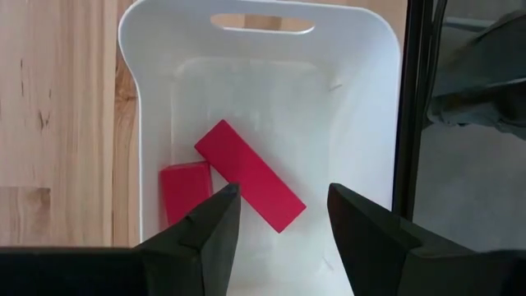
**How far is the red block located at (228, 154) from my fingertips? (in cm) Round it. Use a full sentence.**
The Euclidean distance from the gripper fingertips to the red block located at (228, 154) is 9 cm.

